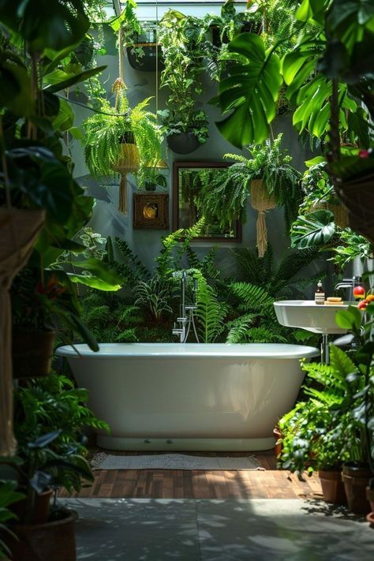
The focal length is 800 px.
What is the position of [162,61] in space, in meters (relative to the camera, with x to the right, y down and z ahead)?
(-0.20, -1.79, 6.53)

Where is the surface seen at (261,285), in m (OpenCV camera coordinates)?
(0.59, 0.04, 6.36)

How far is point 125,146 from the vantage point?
5.76 m

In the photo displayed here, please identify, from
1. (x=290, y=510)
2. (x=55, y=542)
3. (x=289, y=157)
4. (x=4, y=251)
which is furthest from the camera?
(x=289, y=157)

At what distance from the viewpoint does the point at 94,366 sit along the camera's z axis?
17.2 ft

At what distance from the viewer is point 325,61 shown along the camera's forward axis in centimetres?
161

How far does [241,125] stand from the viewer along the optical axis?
286 cm

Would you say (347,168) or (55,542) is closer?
(347,168)

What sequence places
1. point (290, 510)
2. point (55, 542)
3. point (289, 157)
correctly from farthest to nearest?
point (289, 157) → point (290, 510) → point (55, 542)

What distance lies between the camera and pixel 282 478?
179 inches

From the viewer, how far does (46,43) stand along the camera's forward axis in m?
1.77

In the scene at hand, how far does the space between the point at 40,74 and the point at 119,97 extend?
11.2ft

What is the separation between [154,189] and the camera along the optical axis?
658 cm

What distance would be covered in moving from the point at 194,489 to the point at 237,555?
108cm

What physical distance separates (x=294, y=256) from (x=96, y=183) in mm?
1742

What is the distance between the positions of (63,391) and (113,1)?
3279 mm

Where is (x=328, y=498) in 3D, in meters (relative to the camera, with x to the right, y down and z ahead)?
(0.71, 1.09, 4.00)

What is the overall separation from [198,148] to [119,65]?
94 centimetres

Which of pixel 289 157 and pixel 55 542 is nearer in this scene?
pixel 55 542

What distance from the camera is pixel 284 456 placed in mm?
3859

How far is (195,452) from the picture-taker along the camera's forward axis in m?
5.24

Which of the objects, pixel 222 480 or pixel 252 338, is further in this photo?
pixel 252 338

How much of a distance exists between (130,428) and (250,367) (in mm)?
888
